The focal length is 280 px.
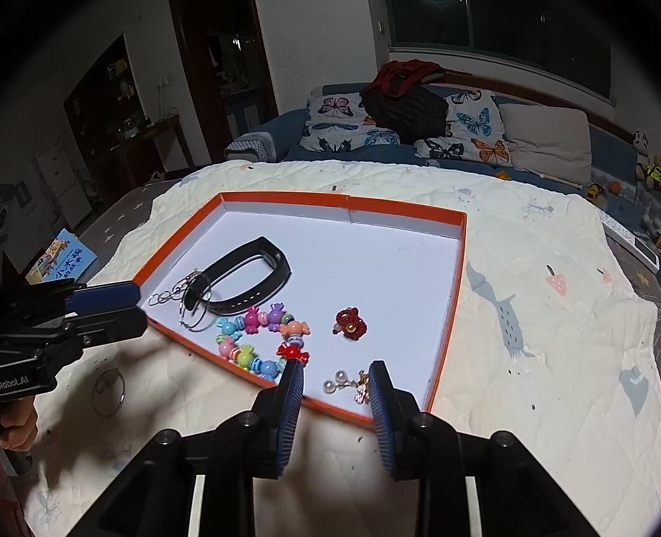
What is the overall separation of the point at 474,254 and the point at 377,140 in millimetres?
1370

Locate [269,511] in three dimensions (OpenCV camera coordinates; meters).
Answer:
(-0.035, 0.132, 0.103)

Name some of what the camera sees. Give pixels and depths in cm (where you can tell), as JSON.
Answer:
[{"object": "candy bracelet", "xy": [264, 339]}, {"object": "orange tray", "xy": [456, 272]}, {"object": "pearl earring", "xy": [349, 383], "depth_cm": 15.8}]

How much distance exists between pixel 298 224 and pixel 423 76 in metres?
1.688

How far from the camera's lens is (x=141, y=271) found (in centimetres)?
24.7

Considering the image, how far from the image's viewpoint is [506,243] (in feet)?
0.767

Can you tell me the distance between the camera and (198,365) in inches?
7.33

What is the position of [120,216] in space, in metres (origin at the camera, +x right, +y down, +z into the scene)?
(-0.493, -0.136, 0.499)

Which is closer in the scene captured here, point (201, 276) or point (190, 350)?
point (190, 350)

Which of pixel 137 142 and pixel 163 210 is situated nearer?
pixel 163 210

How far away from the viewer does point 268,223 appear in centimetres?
30.6

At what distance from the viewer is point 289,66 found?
1577 millimetres

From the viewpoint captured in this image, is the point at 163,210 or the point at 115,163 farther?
the point at 115,163

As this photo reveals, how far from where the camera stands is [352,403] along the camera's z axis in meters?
0.148

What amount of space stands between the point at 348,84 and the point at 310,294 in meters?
1.786

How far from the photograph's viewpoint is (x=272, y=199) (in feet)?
1.014

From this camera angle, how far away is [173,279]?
0.882 feet

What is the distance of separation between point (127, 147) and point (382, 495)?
2.703m
